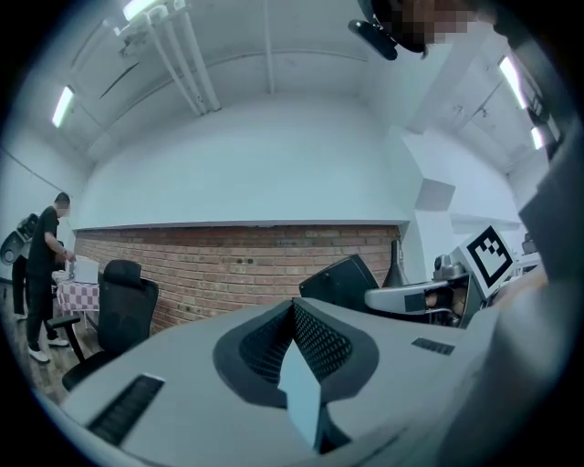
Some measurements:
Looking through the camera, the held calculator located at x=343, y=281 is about 18.3 centimeters away.
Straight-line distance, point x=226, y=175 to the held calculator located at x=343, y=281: 94.5 centimeters.
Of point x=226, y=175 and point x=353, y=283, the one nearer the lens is point x=353, y=283.
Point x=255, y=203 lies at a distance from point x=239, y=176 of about 24.4 centimeters.
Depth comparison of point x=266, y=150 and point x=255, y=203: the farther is point x=266, y=150.
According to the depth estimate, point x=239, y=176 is 83.2 centimeters from the camera.
